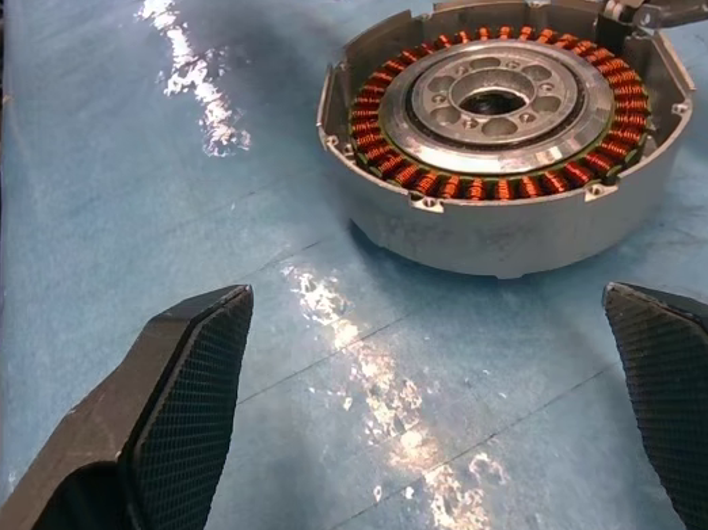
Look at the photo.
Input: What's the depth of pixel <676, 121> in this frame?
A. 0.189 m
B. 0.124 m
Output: B. 0.124 m
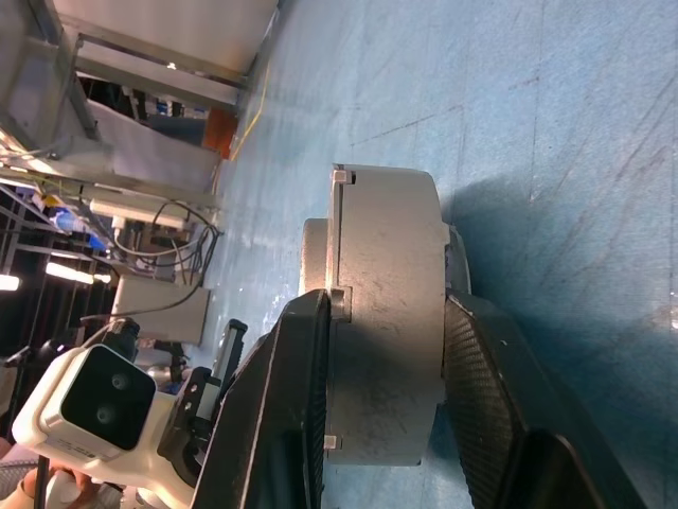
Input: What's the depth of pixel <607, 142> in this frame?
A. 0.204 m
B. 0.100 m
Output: B. 0.100 m
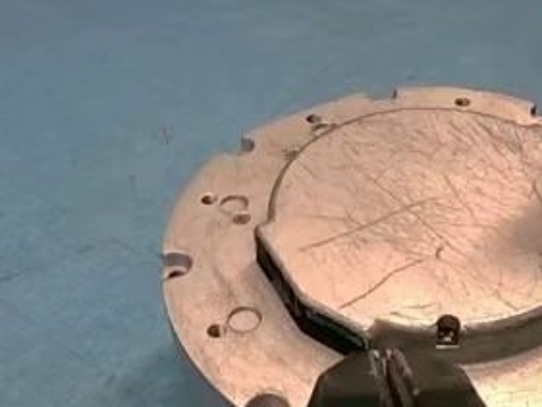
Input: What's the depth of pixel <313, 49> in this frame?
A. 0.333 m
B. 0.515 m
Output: A. 0.333 m
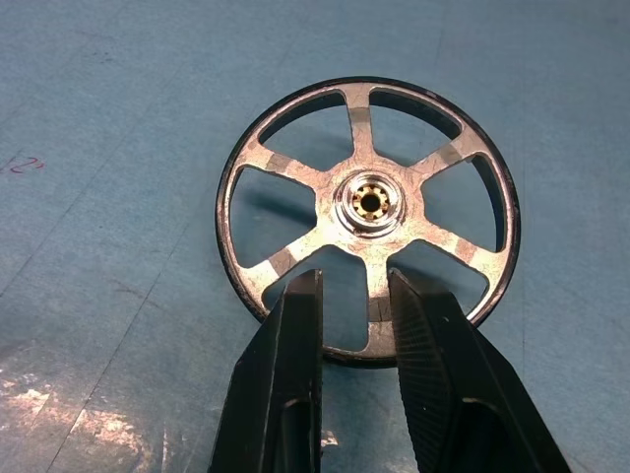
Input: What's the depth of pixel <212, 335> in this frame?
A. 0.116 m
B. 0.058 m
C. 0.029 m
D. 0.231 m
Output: A. 0.116 m
